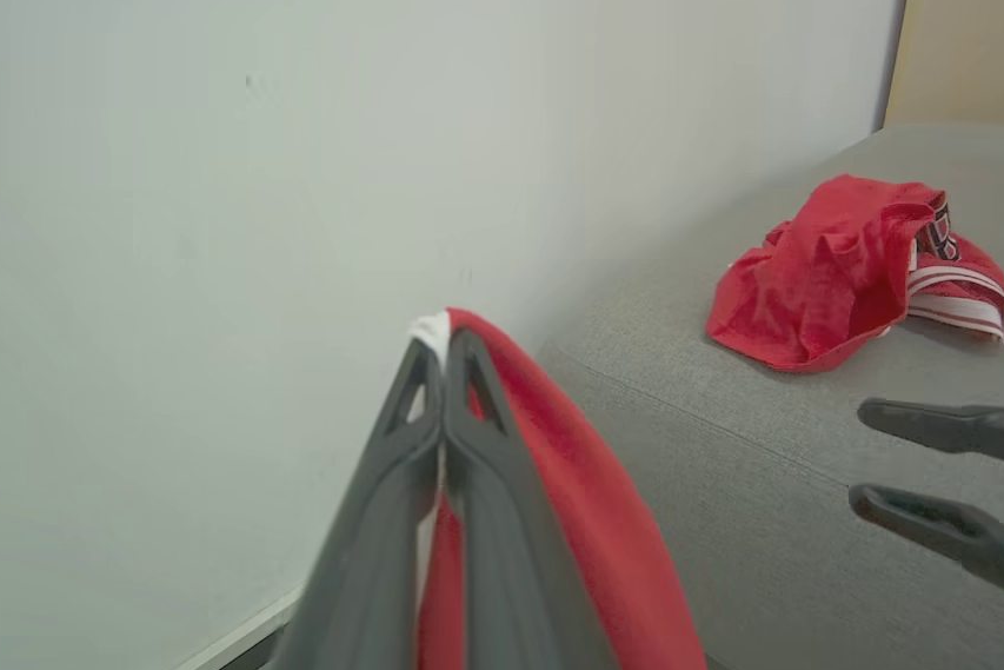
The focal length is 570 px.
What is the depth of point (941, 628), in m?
0.334
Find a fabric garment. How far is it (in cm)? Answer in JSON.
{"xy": [865, 263], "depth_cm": 40.1}
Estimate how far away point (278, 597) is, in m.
0.631
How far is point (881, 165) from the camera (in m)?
0.766
